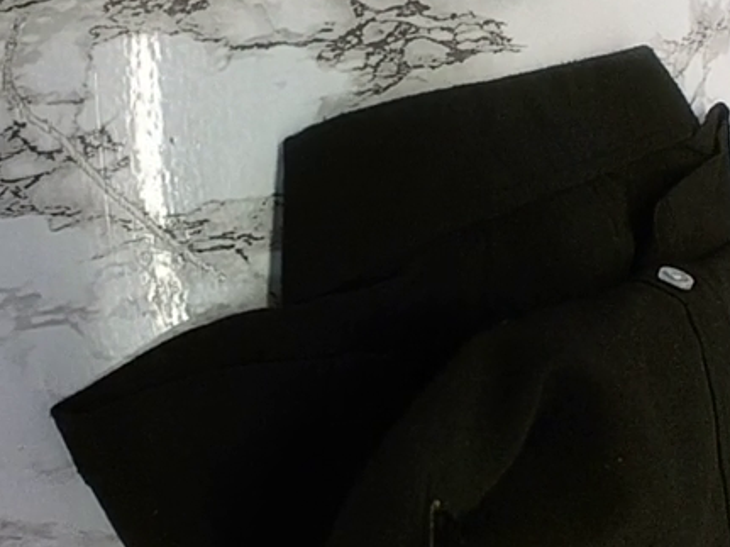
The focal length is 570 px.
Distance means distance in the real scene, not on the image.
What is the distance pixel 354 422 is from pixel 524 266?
0.065m

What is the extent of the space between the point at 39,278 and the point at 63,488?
0.048 meters

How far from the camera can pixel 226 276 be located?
129 mm

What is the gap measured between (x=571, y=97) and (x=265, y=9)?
0.325ft

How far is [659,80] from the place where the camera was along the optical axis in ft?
0.613

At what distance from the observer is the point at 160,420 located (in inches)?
4.72

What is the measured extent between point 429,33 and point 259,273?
0.082m

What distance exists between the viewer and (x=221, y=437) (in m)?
0.125

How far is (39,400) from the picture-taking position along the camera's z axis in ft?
0.364

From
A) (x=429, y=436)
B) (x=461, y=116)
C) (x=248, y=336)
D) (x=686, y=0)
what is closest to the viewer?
(x=429, y=436)

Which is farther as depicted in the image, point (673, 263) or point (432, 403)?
point (673, 263)

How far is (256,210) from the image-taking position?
132mm

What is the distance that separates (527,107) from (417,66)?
3.6 centimetres

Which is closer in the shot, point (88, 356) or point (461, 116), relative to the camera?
point (88, 356)

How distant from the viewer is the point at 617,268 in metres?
0.172

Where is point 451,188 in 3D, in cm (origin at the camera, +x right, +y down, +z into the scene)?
(2.3, -2.2, 14.7)

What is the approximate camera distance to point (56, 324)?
0.369 feet

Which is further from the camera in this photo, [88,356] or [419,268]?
[419,268]

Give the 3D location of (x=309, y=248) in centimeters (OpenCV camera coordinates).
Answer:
(-1.3, -0.6, 13.5)

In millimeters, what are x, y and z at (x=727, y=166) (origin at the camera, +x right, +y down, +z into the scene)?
(155, -44, 207)

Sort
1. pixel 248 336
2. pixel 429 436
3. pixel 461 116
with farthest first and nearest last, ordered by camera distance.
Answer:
1. pixel 461 116
2. pixel 248 336
3. pixel 429 436

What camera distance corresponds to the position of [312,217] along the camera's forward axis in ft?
0.442

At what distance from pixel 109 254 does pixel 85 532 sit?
0.214ft
